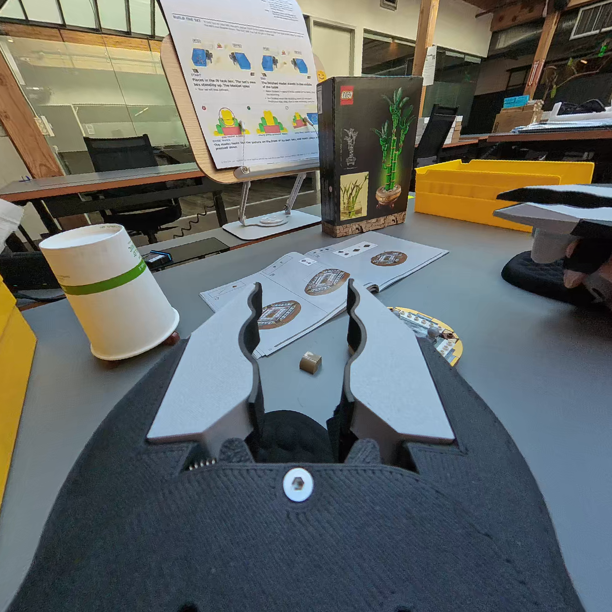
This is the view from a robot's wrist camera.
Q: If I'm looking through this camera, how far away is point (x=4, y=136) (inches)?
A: approximately 104.3in
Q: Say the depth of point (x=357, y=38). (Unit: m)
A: approximately 4.354m
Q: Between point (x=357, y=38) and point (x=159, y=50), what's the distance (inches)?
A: approximately 127.4in
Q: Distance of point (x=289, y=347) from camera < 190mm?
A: no
